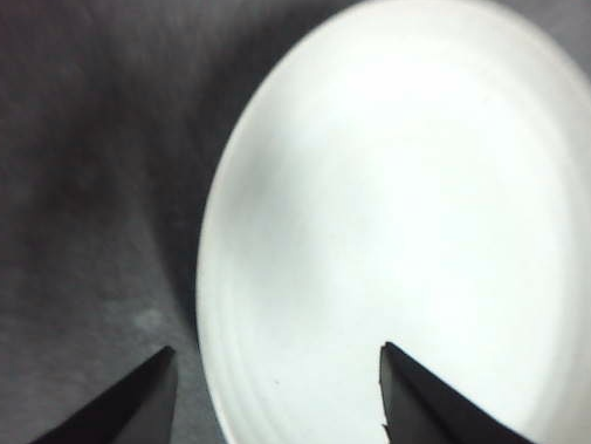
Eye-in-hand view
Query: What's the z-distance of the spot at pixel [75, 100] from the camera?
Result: About 17.6 cm
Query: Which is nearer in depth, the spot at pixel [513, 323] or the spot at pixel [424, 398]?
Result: The spot at pixel [424, 398]
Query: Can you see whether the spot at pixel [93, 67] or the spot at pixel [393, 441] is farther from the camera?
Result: The spot at pixel [93, 67]
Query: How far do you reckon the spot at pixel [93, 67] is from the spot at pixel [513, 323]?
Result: About 19.9 cm
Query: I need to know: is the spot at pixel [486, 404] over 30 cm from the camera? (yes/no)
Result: No
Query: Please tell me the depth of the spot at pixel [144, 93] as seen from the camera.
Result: About 18.4 cm
